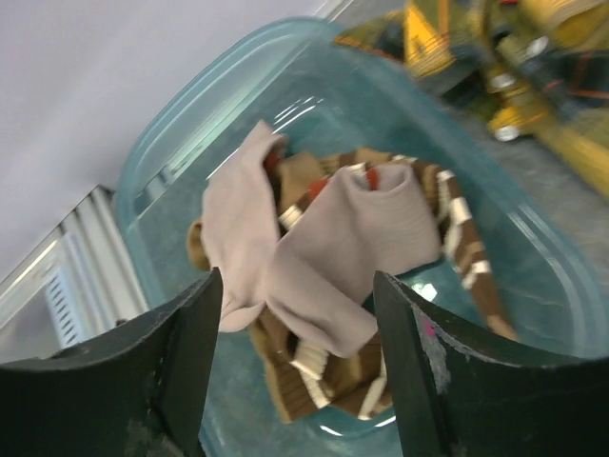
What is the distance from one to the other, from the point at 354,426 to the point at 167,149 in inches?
12.14

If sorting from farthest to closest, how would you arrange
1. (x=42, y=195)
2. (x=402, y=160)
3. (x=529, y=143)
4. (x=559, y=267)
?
(x=42, y=195), (x=529, y=143), (x=402, y=160), (x=559, y=267)

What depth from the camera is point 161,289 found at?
39.3cm

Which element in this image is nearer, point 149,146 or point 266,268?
point 266,268

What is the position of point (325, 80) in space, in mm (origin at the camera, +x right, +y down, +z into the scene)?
(22, -140, 348)

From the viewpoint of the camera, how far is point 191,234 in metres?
0.32

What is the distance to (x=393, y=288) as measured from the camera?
0.12 metres

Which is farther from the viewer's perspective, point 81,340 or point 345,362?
point 81,340

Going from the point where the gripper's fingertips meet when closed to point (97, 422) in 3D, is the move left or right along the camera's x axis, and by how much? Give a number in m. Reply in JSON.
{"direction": "left", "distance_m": 0.031}

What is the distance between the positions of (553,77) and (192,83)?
0.28m

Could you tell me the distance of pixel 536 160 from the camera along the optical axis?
0.917ft

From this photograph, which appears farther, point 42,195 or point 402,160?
point 42,195

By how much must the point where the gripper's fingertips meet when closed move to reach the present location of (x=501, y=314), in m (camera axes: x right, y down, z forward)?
(0.110, 0.025, 0.051)

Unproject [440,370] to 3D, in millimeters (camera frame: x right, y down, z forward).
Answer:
(30, 31, 80)

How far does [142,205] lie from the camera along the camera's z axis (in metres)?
0.44

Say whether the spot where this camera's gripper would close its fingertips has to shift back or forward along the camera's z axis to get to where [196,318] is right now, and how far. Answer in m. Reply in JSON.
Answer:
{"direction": "back", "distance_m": 0.036}

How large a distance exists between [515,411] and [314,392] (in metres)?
0.23

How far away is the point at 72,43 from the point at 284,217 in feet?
0.89

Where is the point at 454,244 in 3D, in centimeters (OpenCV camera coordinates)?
(10.0, 1.0, 24.4)

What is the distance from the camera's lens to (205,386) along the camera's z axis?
0.399 ft

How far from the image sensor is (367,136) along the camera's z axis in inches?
13.39

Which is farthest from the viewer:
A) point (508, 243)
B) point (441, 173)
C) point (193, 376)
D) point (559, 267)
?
point (441, 173)

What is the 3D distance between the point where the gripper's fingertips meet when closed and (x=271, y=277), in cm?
10.1

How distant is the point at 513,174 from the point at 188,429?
28.2 centimetres

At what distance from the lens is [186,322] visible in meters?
0.10

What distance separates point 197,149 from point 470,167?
11.84 inches

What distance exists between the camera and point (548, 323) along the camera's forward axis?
251 mm
